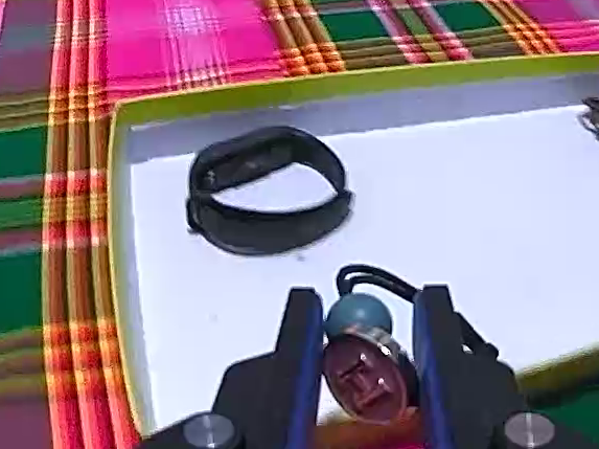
the black wristband near (236, 160) - width (centimetres) = 7
sensor-to-black wristband near (236, 160) distance (centimetres) = 26
depth reading for the teal bead near (359, 307) (centimetres) = 12
